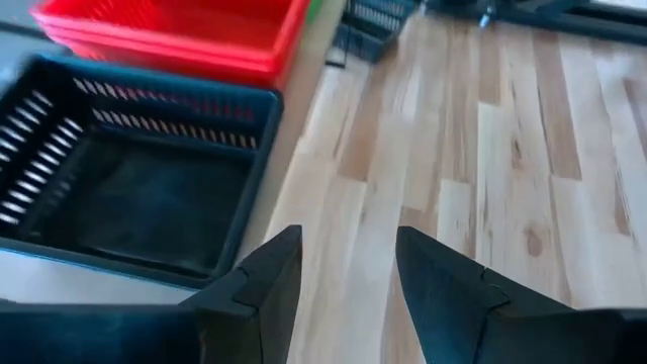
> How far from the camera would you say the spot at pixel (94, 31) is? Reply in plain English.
The spot at pixel (94, 31) sits about 19.0 centimeters away.
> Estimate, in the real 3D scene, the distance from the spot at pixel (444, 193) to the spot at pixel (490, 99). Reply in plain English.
Around 18.6 centimeters.
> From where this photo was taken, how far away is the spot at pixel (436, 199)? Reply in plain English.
Roughly 39.2 centimeters from the viewpoint.
